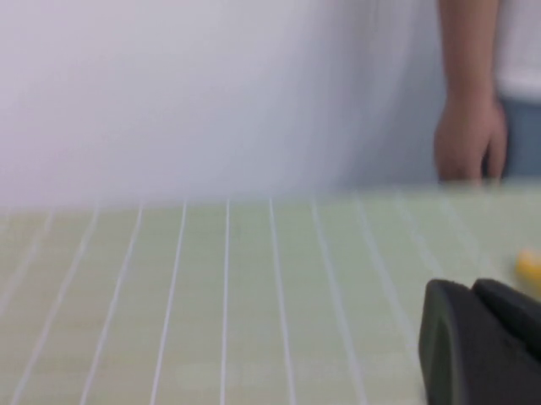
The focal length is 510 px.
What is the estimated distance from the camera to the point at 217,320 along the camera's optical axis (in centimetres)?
43.3

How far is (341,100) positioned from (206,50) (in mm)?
193

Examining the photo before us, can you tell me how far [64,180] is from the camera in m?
0.712

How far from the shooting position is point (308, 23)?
2.113 feet

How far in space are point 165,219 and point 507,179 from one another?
46.3cm

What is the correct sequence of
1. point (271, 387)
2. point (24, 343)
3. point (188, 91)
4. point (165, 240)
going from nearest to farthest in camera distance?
point (271, 387) < point (24, 343) < point (165, 240) < point (188, 91)

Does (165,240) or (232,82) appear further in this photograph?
(232,82)

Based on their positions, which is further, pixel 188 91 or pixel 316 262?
pixel 188 91

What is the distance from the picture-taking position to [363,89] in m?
0.698

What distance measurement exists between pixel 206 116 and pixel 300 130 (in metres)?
0.132

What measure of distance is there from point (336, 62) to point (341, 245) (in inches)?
10.90

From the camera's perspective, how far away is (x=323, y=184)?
2.507 ft

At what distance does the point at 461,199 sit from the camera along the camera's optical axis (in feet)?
1.942

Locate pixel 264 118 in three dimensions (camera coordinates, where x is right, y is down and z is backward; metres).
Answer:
(-0.005, -0.131, -0.701)

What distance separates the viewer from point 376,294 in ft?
1.499

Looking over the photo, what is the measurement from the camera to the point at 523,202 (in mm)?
583

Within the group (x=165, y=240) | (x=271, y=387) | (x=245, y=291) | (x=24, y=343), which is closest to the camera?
(x=271, y=387)

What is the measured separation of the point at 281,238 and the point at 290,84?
0.807 ft

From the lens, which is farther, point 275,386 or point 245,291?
point 245,291

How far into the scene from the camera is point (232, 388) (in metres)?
0.373

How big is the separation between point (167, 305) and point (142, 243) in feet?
0.348

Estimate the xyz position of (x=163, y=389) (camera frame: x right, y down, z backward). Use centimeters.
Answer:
(-7.5, 12.7, -37.3)

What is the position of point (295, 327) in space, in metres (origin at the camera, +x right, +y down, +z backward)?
(0.023, 0.094, -0.423)
